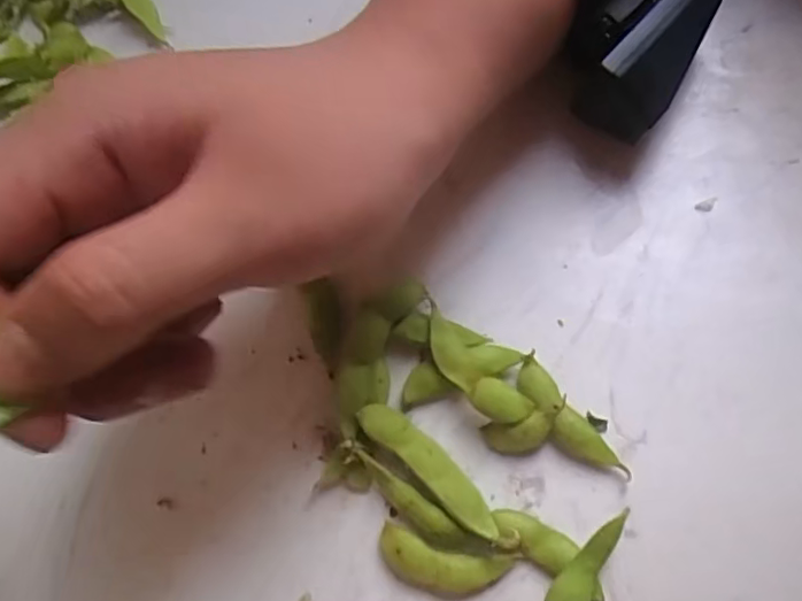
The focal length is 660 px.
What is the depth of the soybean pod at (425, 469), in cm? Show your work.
Endpoints: (365, 406), (499, 534)
Real size ≈ 5.9 cm
Size in pixels = √((499 - 365)² + (534 - 406)²) = 185 px
Depth = focal length × real size / size in pixels = 660 × 5.9 / 185 = 21.0 cm
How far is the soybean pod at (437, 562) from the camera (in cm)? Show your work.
Endpoints: (380, 532), (509, 570)
Real size ≈ 4.1 cm
Size in pixels = √((509 - 380)² + (570 - 532)²) = 134 px
Depth = focal length × real size / size in pixels = 660 × 4.1 / 134 = 20.2 cm
